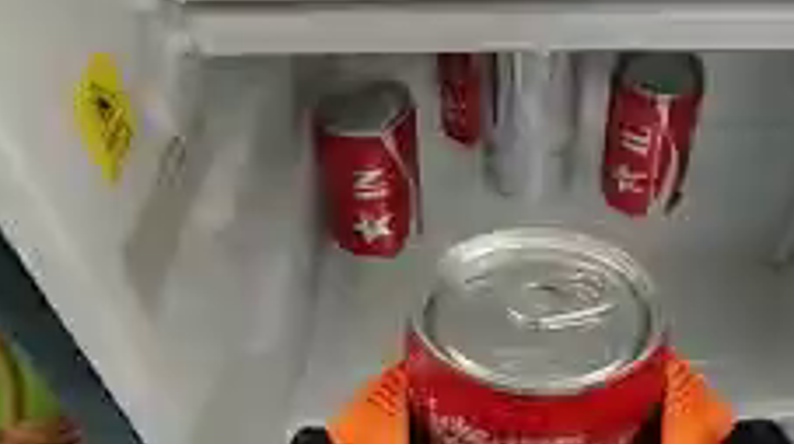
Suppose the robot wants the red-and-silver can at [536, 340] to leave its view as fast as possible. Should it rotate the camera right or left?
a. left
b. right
a.

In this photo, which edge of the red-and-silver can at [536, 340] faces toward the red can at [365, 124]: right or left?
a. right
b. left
b.

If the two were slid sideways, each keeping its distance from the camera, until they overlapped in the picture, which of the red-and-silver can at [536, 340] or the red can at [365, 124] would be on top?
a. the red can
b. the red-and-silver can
b.

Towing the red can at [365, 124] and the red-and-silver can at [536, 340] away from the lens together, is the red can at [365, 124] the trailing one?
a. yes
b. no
b.

